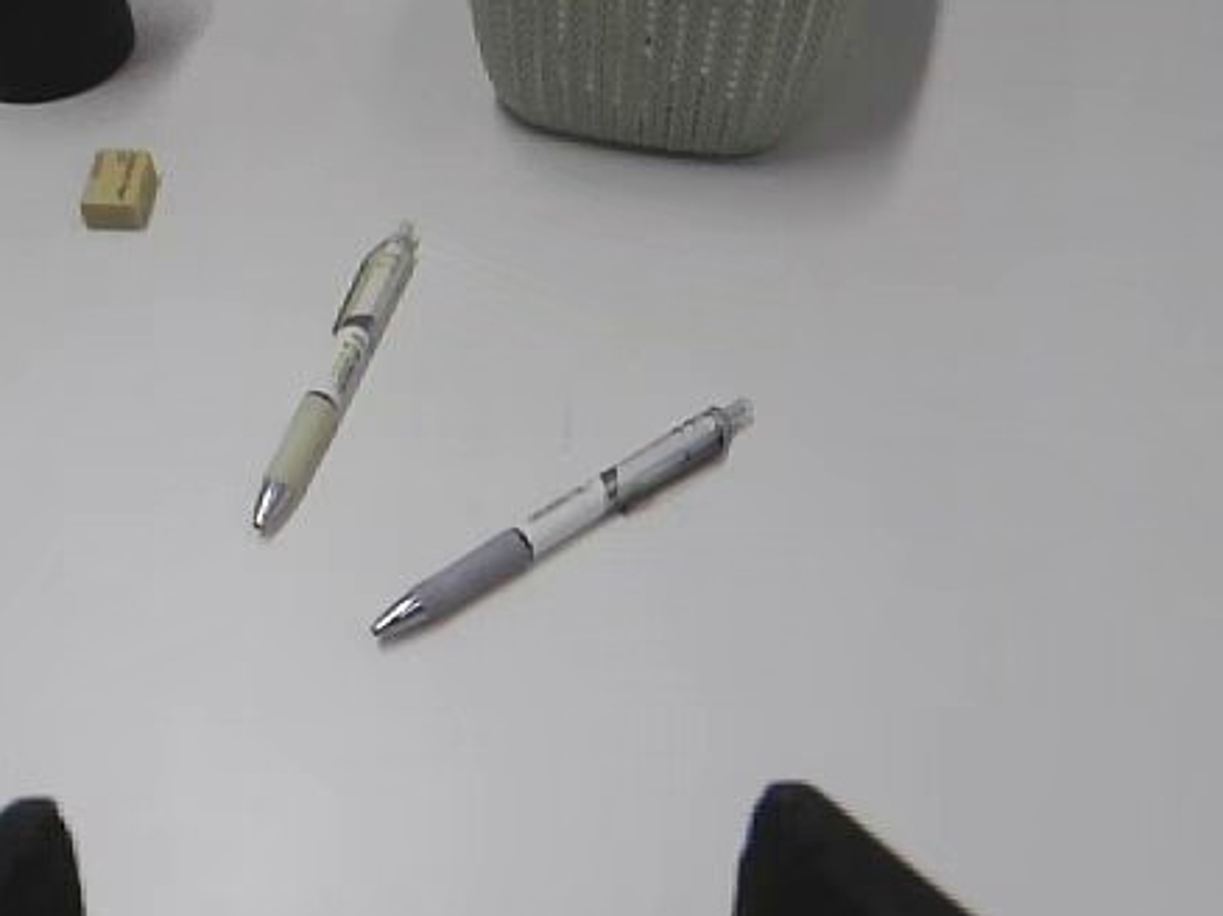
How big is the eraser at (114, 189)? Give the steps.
Physical size ≈ 2.5 cm
Edges: (87, 189), (157, 189)
Size in pixels = 157 - 87 = 70 px
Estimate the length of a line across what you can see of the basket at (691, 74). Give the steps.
Physical size ≈ 12.0 cm
Edges: (490, 74), (827, 74)
Size in pixels = 827 - 490 = 337 px
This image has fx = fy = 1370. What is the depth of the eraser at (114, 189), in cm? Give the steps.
Distance = focal length · physical size / size in pixels = 1370 · 2.5 / 70 = 48.9 cm
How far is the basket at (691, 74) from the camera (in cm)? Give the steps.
Distance = focal length · physical size / size in pixels = 1370 · 12.0 / 337 = 48.8 cm
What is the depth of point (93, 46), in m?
0.546
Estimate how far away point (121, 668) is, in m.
0.390
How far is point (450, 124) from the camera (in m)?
0.529
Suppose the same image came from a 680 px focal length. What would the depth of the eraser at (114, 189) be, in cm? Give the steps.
Distance = focal length · physical size / size in pixels = 680 · 2.5 / 70 = 24.3 cm
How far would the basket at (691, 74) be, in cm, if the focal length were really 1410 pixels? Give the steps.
Distance = focal length · physical size / size in pixels = 1410 · 12.0 / 337 = 50.2 cm
